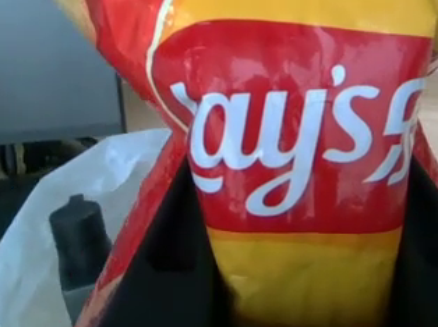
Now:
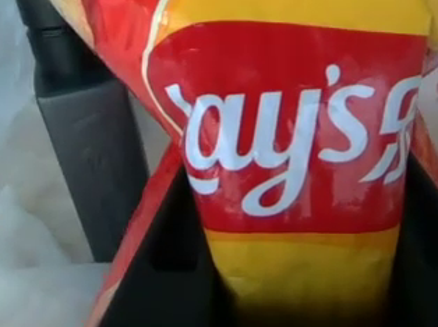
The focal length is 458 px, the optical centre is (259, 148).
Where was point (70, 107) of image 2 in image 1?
[78, 294]
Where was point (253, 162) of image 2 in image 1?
moved
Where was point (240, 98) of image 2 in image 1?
moved
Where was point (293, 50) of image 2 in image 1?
moved
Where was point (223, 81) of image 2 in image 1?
moved
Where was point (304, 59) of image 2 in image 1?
moved
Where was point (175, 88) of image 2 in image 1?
on the gripper
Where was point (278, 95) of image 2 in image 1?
moved
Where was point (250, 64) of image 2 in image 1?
moved
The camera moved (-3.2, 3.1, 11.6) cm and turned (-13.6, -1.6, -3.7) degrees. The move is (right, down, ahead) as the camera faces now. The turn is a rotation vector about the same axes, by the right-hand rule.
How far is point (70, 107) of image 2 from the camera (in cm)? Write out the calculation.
Match in image 1: (78, 294)
Lens distortion: small
Without the rotation = (78, 294) rotated by (13.6, 1.6, 3.7) degrees = (95, 169)
Shift in y = 169 − 107 = 62 px
Pixels from centre = 169 − 148 = 21 px
Depth = (focal length × move down − pixels from centre × move ahead) ÷ shift = (458 × 3.1 − 21 × 11.6) ÷ 62 = (1419.8 − 243.6) ÷ 62 = 1176.2 ÷ 62 = 19.0 cm
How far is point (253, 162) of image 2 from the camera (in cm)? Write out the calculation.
Match in image 1: it moved, so can't triangulate
Depth ≈ 6.9 cm
